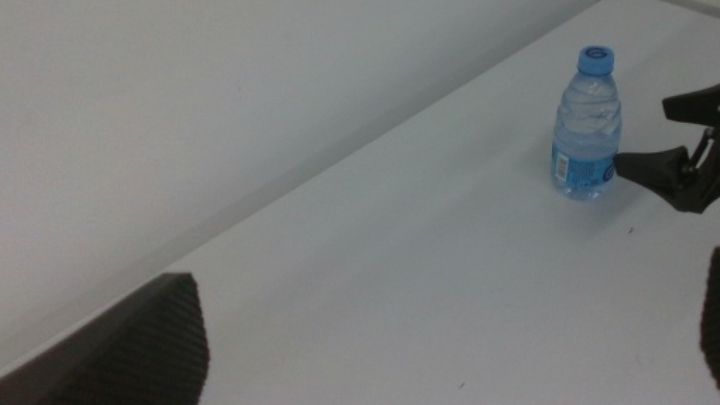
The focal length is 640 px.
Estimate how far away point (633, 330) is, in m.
0.54
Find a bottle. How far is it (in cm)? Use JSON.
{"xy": [588, 117], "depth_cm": 60.8}
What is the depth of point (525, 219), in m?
0.64
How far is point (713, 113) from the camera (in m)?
0.54
